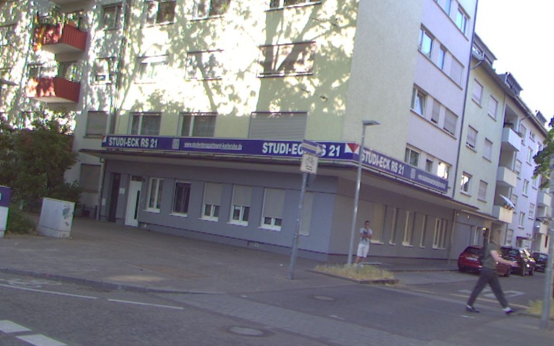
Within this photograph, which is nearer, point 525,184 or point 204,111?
point 204,111

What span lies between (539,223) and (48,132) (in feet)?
136

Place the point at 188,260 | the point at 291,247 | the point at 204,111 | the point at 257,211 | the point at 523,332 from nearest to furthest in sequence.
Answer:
the point at 523,332, the point at 188,260, the point at 291,247, the point at 257,211, the point at 204,111

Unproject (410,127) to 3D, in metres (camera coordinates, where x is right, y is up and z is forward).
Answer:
(6.34, 2.07, 24.26)

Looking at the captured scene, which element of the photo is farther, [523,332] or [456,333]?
[523,332]

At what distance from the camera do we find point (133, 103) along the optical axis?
91.7ft

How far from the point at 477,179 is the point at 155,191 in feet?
65.5

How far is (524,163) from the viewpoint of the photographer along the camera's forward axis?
41952mm

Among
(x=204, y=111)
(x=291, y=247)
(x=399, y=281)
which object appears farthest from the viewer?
(x=204, y=111)

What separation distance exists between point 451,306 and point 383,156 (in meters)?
8.39

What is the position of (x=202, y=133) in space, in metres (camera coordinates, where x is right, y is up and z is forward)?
(-3.37, 1.73, 25.15)

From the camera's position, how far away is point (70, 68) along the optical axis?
108ft

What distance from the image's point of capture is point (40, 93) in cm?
3109

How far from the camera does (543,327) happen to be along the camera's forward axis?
30.2ft

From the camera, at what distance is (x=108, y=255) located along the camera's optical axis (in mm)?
13822

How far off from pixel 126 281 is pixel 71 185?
19211 mm

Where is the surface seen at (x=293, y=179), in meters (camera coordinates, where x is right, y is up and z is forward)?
(0.69, -0.24, 20.55)

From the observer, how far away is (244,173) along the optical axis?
22190 mm

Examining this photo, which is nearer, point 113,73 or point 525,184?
point 113,73

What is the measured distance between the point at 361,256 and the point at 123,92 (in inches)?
658

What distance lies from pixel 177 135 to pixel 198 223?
4.44 meters

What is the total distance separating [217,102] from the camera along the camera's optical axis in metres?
24.2

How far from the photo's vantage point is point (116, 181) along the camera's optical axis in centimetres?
2806
